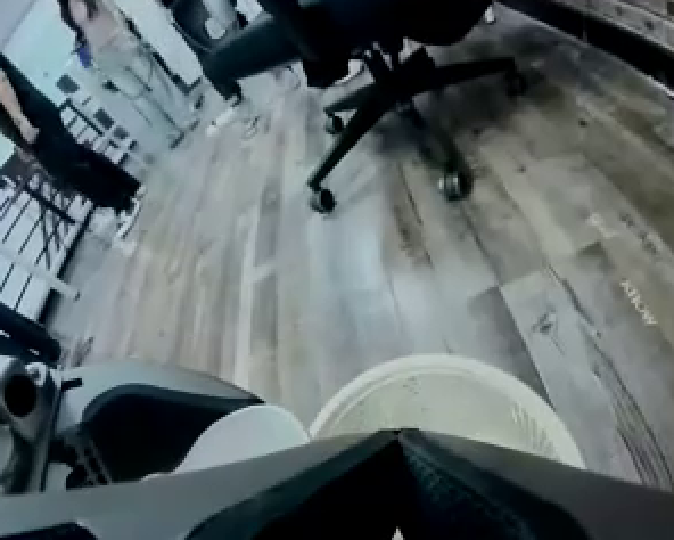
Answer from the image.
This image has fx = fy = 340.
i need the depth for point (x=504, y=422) 292 millimeters
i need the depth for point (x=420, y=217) 746 millimeters
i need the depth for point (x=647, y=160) 481 millimeters
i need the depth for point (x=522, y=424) 266 millimeters
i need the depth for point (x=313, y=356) 719 millimeters
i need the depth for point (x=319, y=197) 917 millimeters
